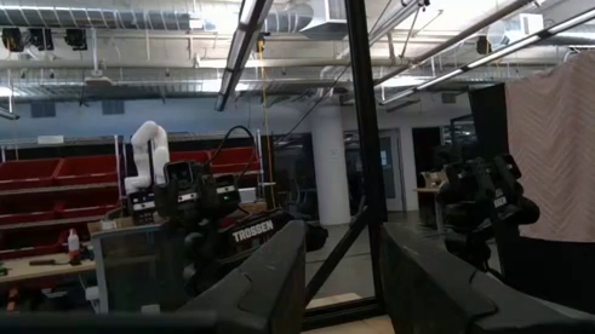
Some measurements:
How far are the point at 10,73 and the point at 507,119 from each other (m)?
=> 4.98 m
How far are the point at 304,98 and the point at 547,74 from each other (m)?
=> 3.41 m
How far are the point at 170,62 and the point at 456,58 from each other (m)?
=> 3.72 m
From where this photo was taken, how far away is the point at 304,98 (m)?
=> 5.59 m
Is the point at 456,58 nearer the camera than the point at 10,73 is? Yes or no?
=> no
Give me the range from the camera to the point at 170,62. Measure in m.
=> 4.61 m
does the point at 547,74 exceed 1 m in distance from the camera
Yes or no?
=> yes
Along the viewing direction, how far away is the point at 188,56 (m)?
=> 4.56 m
